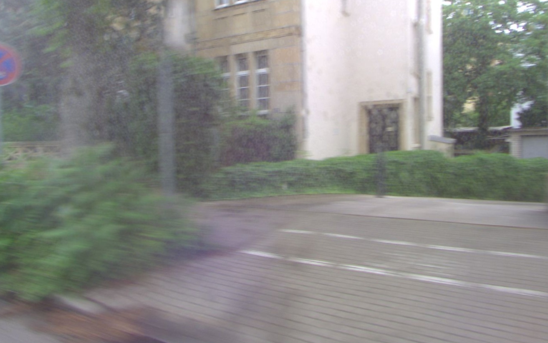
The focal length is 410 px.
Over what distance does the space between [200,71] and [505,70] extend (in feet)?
71.7

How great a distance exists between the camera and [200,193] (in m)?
9.19

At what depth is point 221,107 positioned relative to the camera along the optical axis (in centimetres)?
938

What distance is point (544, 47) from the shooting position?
2519 centimetres

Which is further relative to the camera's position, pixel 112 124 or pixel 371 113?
pixel 371 113

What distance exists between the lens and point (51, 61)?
9.38 m

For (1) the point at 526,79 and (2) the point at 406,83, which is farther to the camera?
(1) the point at 526,79

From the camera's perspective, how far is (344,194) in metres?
11.2

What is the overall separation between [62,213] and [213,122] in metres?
4.85

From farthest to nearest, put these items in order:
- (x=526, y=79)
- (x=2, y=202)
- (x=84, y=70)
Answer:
(x=526, y=79)
(x=84, y=70)
(x=2, y=202)

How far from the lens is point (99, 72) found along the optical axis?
18.2ft

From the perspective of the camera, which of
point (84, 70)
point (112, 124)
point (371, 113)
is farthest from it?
point (371, 113)

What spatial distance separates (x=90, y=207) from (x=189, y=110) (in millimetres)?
4036

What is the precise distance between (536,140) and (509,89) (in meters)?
4.09

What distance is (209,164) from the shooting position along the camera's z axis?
30.9ft

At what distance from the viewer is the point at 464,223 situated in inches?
253

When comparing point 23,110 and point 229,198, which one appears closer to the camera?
point 229,198

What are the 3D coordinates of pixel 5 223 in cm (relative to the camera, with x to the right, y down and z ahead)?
(-317, 59, 486)

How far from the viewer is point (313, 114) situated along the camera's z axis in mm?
15357

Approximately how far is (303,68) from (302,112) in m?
1.52

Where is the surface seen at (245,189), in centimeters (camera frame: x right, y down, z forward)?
(-69, 41, 975)

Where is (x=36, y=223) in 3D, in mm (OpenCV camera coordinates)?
(-2813, 589, 4873)

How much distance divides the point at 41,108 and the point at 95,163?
36.8 feet
